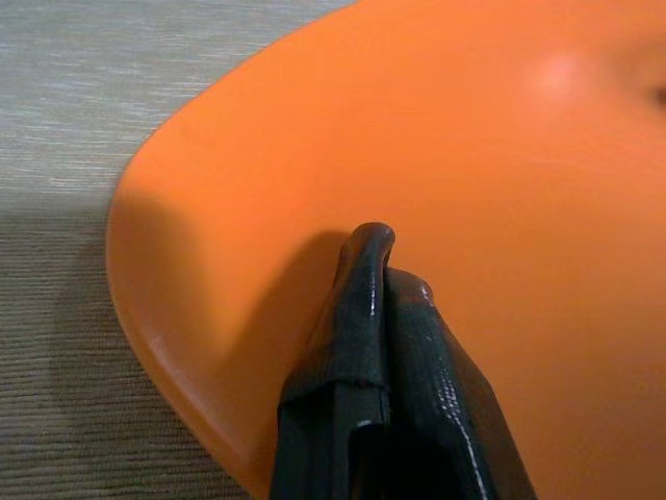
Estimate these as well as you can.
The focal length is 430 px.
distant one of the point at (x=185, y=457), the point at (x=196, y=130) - the point at (x=196, y=130)
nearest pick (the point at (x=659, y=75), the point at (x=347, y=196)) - the point at (x=347, y=196)
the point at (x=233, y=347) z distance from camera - 3.5 in
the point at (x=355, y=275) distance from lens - 3.0 in
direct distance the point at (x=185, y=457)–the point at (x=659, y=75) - 7.3 in
